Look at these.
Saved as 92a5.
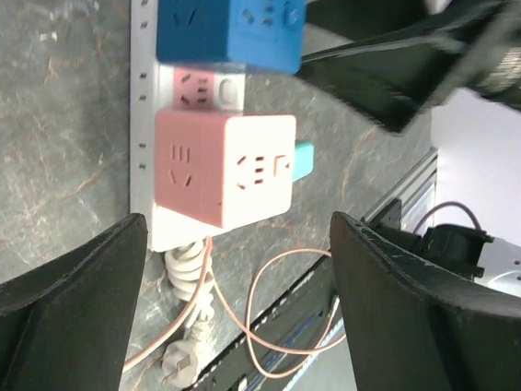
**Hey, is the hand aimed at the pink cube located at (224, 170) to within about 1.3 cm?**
no

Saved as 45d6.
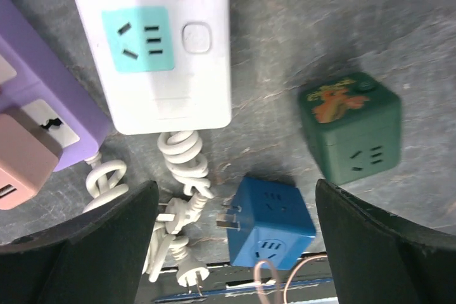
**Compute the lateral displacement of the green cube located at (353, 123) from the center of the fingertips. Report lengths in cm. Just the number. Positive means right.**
7.3

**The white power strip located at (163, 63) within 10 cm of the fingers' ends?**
yes

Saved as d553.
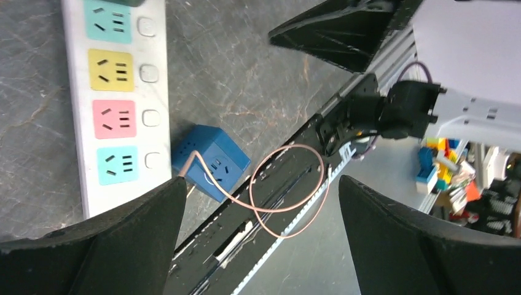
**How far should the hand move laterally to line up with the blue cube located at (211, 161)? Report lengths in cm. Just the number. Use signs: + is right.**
-5.2

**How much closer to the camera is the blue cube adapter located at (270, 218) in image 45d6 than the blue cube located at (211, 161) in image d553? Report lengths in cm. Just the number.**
4.8

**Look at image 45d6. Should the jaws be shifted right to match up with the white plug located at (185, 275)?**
no

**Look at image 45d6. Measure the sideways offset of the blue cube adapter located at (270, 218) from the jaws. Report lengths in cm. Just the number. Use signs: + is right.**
2.8

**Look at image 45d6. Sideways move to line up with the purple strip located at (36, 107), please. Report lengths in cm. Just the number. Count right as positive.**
-12.1

